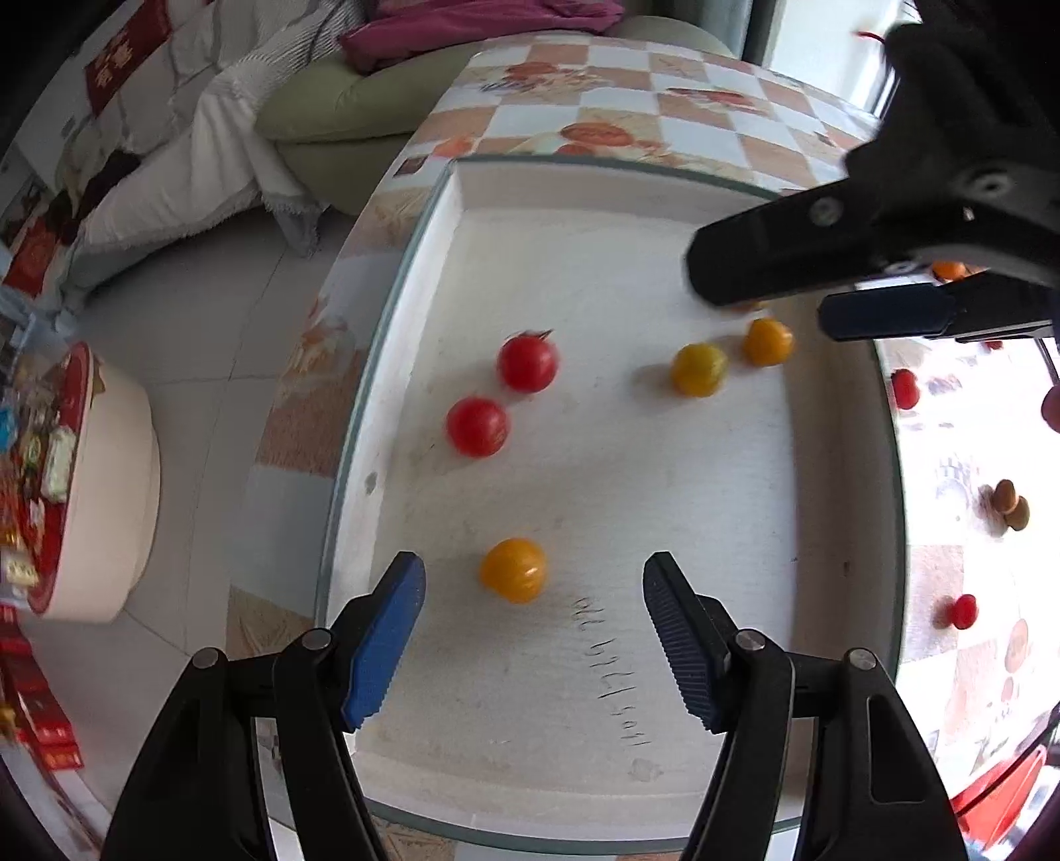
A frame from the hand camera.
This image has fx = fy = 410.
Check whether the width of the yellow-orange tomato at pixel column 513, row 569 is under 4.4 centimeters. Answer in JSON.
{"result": true}
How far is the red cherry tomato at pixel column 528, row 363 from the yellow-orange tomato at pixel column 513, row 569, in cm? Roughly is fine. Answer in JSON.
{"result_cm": 7}
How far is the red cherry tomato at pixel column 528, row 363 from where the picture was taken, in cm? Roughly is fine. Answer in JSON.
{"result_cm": 15}
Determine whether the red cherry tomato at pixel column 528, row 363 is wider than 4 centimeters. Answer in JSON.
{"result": false}
